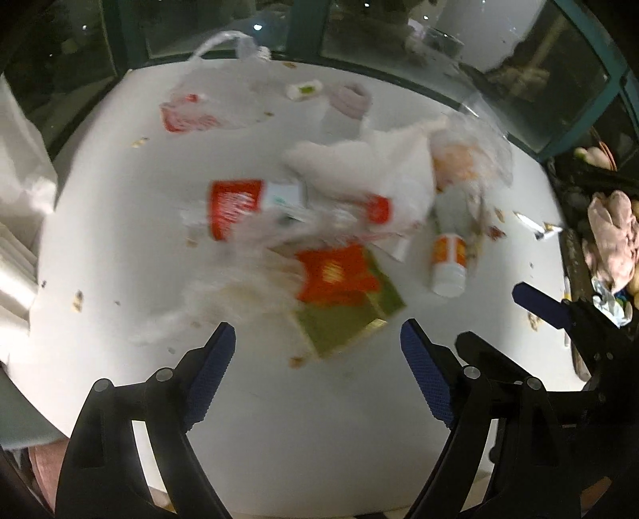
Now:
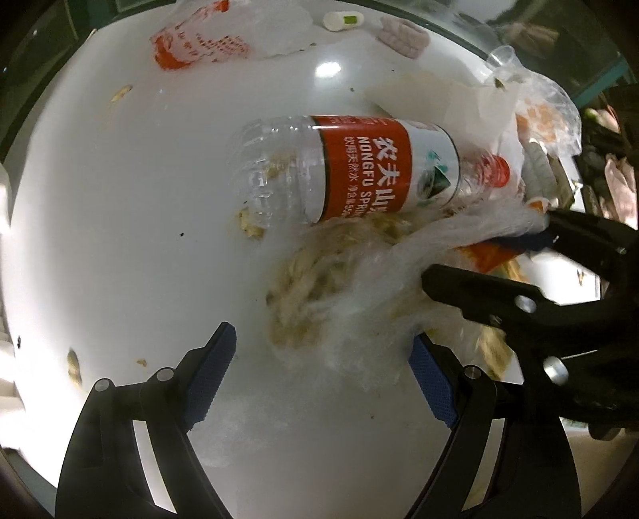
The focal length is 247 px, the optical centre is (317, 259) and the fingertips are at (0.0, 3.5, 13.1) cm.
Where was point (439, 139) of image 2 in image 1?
[289, 190]
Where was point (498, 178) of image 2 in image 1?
[377, 214]
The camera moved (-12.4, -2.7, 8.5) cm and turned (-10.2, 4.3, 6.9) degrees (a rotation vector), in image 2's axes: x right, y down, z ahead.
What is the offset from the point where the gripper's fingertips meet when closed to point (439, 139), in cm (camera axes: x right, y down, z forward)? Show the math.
Match in image 1: (289, 190)
Lens distortion: too large to triangulate
Estimated depth ≈ 12.1 cm
Right of the camera ≈ 7.2 cm
Down from the camera ≈ -7.1 cm
Offset = (right, down, depth) - fingertips = (7.2, -7.1, 12.1) - (0.0, 3.5, 13.1) = (7.2, -10.6, -1.0) cm
Between the fingers? no
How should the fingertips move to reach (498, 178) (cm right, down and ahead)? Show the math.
Match in image 1: (377, 214)
Lens distortion: too large to triangulate
Estimated depth ≈ 16.0 cm
Right of the camera ≈ 15.5 cm
Down from the camera ≈ -7.0 cm
Offset = (right, down, depth) - fingertips = (15.5, -7.0, 16.0) - (0.0, 3.5, 13.1) = (15.5, -10.5, 2.9) cm
Between the fingers? no
